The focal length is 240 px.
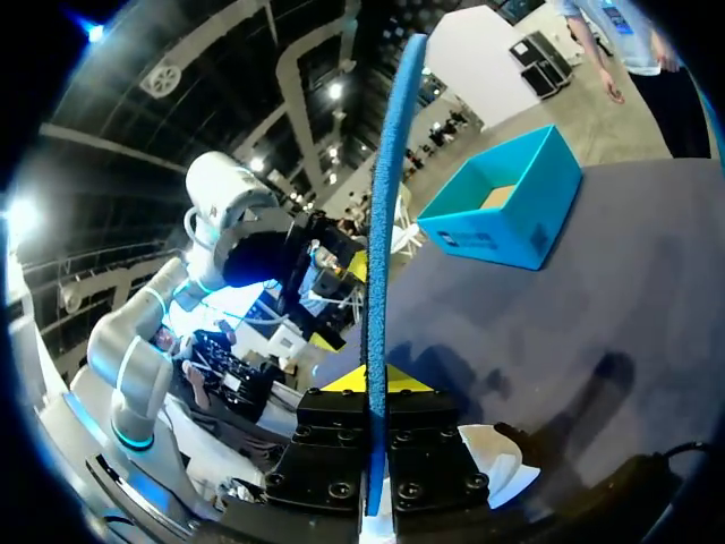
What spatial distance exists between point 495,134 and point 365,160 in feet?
14.863

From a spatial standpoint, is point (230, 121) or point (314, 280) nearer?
point (314, 280)

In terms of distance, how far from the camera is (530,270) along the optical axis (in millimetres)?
376

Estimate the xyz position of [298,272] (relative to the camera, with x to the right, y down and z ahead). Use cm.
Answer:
(-9.0, -0.7, 25.9)

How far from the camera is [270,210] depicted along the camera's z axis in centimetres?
25.2

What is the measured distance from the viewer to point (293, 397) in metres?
1.440

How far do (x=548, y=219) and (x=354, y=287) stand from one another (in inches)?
97.04

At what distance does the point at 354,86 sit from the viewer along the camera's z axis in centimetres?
599.9

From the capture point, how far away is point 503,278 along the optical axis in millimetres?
426

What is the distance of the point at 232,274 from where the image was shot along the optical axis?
0.200 metres

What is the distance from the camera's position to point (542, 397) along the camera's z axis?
0.215 m

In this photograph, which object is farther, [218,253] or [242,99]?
[242,99]

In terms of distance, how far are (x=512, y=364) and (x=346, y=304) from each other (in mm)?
2582

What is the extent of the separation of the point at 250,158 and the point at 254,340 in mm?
4950

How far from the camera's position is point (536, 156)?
0.317 meters

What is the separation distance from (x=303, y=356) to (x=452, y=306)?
13.866 ft

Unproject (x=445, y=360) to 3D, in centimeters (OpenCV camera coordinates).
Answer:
(12.3, 15.1, 40.7)

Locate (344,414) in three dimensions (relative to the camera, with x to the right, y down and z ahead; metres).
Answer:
(-0.012, 0.047, 0.072)

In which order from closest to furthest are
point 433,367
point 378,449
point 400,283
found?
1. point 378,449
2. point 433,367
3. point 400,283

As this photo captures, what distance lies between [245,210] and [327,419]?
0.876 ft

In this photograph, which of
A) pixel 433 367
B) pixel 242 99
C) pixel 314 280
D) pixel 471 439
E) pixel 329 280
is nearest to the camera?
pixel 471 439

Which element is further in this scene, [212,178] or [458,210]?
[458,210]

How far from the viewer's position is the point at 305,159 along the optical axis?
697.7 cm
